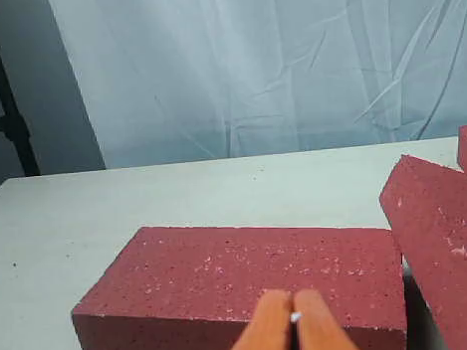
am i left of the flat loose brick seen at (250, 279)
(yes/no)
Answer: no
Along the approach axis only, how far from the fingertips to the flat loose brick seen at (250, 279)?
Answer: Approximately 8.7 inches.
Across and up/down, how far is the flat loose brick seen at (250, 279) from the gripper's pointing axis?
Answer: Left: 1.1 inches and down: 4.5 inches.
